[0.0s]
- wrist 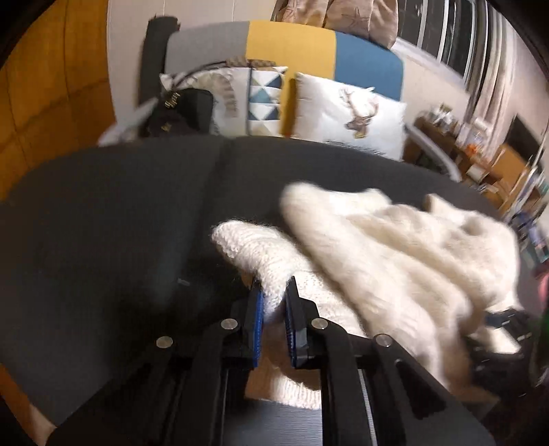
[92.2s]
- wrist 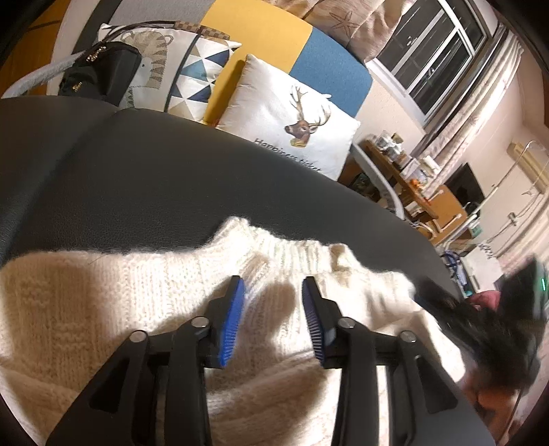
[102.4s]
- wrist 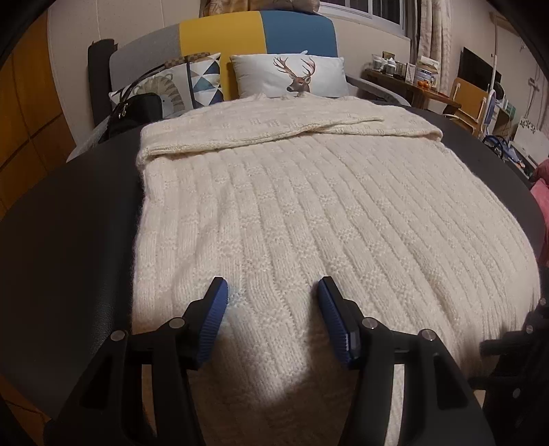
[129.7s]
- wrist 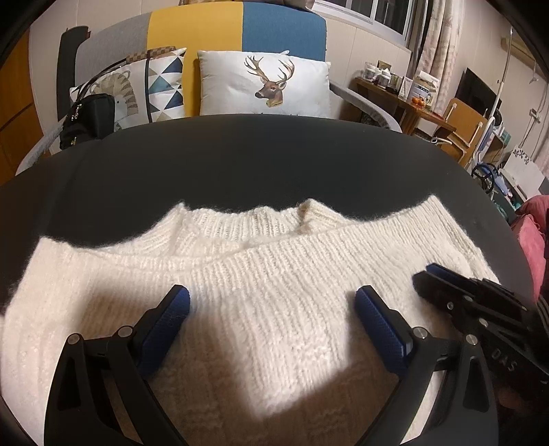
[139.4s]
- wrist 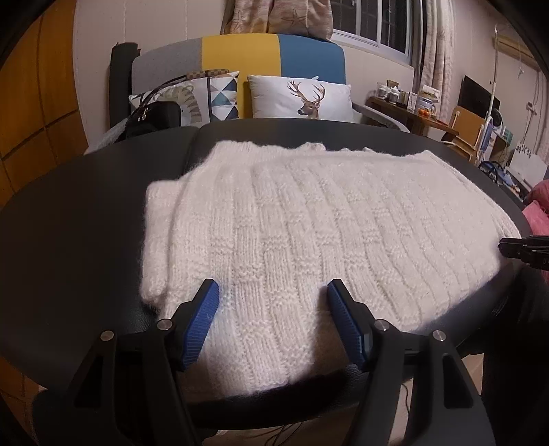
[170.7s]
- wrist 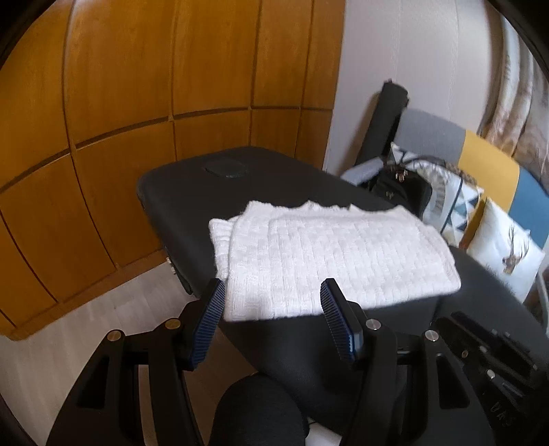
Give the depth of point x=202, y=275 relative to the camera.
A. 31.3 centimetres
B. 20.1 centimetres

A.

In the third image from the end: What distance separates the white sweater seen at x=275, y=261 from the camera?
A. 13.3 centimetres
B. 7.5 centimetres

A.

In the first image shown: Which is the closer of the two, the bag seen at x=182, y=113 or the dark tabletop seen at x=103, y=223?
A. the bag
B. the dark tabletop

B.

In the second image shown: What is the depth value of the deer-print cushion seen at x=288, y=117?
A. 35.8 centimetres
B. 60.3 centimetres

B.

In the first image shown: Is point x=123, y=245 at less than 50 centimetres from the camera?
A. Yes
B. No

A.

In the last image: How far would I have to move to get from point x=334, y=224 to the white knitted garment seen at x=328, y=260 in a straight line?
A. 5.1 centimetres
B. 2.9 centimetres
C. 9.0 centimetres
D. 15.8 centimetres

C.

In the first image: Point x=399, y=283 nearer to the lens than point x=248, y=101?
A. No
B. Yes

B.

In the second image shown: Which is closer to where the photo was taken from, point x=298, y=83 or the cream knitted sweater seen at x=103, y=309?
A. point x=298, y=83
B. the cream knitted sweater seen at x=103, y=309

B.

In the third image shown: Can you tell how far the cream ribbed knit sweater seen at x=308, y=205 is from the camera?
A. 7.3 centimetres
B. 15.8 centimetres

B.

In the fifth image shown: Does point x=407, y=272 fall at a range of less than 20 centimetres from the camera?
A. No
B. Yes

B.

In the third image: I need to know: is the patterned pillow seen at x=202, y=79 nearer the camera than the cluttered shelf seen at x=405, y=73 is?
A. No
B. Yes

B.

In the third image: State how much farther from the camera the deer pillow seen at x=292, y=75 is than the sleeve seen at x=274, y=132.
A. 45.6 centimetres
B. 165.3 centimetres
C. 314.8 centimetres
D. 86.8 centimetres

A.

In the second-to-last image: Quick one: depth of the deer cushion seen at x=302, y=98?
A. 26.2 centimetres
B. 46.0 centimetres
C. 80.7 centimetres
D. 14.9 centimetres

C.

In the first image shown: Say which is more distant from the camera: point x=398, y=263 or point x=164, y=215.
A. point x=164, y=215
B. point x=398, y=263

A.

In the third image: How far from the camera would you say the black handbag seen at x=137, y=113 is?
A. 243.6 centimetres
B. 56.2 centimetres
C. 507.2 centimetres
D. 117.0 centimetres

B.

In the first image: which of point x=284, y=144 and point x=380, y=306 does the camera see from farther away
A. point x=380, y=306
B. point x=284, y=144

B.

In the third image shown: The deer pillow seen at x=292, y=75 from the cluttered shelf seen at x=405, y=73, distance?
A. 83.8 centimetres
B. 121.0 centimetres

A.

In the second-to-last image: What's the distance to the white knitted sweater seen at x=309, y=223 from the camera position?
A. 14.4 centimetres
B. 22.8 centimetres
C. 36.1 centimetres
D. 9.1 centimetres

A.

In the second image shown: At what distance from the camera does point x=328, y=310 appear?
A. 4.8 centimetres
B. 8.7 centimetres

B.

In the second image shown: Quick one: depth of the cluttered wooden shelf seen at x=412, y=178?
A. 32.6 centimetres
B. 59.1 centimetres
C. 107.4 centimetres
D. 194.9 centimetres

C.

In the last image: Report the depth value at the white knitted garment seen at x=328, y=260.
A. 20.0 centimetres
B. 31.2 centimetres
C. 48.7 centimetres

B.

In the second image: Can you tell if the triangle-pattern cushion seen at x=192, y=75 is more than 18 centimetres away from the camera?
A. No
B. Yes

B.

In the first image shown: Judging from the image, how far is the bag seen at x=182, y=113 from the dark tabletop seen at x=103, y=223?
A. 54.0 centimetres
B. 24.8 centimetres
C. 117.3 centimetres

A.

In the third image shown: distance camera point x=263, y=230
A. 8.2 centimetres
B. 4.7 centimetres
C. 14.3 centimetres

C.

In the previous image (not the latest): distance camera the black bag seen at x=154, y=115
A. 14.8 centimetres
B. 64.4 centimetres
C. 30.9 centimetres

B.

